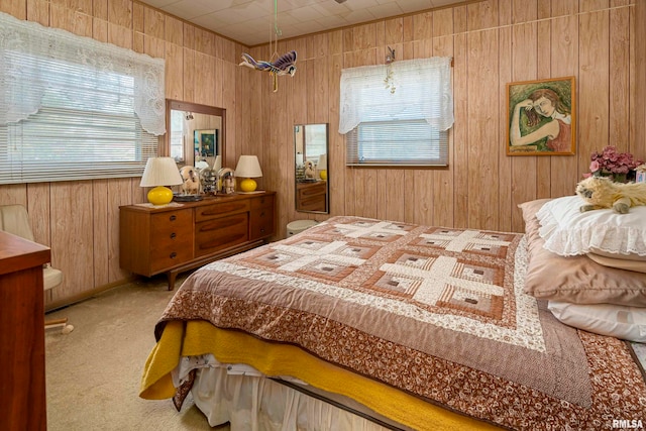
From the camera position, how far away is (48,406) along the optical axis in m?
1.87

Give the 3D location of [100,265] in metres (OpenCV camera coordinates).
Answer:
(-2.09, 0.47, 3.42)

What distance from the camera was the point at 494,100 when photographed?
3.44 m

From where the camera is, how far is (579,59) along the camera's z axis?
10.2 feet

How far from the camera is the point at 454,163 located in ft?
12.0

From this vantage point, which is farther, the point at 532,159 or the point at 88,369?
the point at 532,159

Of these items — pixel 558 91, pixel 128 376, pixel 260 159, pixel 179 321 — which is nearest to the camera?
pixel 179 321

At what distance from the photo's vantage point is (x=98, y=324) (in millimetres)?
2811

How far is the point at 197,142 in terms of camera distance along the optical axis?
418cm

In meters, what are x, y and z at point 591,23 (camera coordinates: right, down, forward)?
(2.25, -1.60, 3.04)

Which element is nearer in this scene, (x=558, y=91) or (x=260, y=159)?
(x=558, y=91)

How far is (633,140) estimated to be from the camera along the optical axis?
9.70 ft

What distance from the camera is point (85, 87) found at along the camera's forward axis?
3156 millimetres

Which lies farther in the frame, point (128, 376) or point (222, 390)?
point (128, 376)

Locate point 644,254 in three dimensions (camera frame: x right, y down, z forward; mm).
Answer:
(997, 122, 1130)

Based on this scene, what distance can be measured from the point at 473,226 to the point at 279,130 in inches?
103

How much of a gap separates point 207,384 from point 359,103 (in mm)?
3223

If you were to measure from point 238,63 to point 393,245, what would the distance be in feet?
11.6

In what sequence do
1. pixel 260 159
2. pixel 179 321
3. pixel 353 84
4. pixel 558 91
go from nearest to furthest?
1. pixel 179 321
2. pixel 558 91
3. pixel 353 84
4. pixel 260 159

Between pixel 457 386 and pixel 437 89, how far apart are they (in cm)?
317

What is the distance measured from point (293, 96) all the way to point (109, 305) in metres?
3.02

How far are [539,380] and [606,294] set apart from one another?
1.26 feet

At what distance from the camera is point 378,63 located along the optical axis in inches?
155
